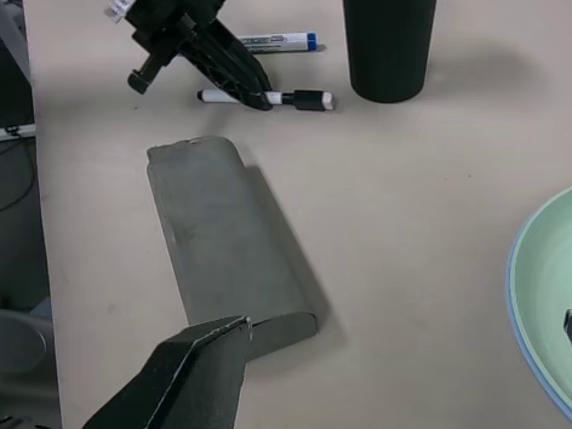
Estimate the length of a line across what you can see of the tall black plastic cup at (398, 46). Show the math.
True span: about 6.1 cm
Opposite edges: (348, 46), (428, 46)
Span in the image = 428 - 348 = 80 px
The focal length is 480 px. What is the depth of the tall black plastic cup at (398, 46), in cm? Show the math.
Depth = focal length * true span / span in the image = 480 * 6.1 / 80 = 36.6 cm
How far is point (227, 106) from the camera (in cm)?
39.4
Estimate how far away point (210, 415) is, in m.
0.08
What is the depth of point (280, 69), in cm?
41.9
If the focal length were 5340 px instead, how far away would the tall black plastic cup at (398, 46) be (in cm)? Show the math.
Depth = focal length * true span / span in the image = 5340 * 6.1 / 80 = 407.2 cm
